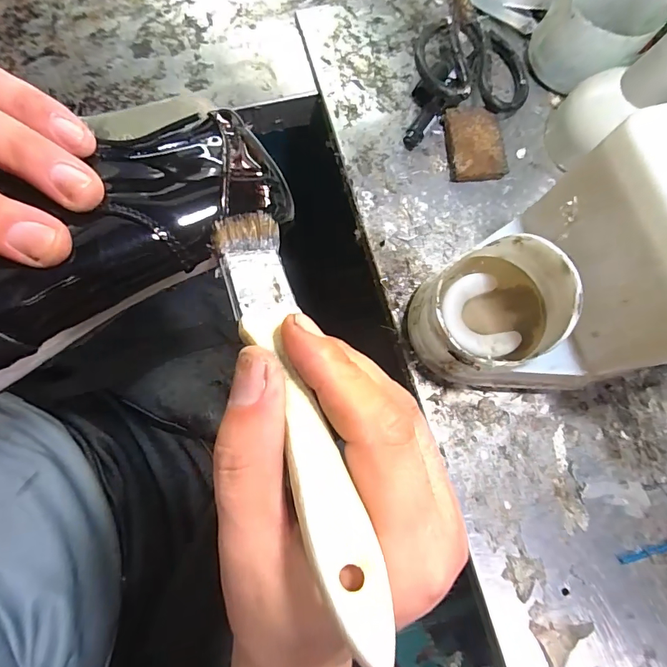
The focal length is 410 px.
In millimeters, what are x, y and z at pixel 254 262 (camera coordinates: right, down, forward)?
(-30, -27, 156)

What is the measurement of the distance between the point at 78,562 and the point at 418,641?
30.5 cm

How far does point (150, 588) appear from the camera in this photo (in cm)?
38.8

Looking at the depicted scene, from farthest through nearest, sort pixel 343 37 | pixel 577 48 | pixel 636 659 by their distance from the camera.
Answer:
pixel 343 37, pixel 577 48, pixel 636 659

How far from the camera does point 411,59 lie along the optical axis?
0.40 m

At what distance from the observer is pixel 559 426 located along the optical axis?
0.33 metres

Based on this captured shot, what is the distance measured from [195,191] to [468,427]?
265mm

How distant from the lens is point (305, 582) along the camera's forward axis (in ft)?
0.40

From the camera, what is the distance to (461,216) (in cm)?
36.9

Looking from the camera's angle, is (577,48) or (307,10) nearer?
(577,48)

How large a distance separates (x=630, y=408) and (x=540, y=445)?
3.23 inches

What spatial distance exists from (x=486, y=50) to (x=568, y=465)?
37.9 centimetres

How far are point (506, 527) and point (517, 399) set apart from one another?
97mm

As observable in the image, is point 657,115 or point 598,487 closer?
point 657,115

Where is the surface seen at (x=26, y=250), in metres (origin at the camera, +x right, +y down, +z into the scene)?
(-0.100, -0.027, 0.132)

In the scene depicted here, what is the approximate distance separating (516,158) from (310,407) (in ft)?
1.19

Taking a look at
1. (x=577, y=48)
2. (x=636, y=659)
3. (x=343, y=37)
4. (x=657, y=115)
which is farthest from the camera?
(x=343, y=37)

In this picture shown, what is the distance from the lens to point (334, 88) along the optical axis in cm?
39.3

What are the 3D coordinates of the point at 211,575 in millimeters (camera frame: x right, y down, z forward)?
(-117, 231, 402)

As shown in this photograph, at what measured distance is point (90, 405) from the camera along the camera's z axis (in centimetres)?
39.1

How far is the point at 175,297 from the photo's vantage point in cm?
49.5

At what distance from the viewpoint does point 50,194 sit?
0.468ft

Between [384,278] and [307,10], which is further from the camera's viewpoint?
[307,10]
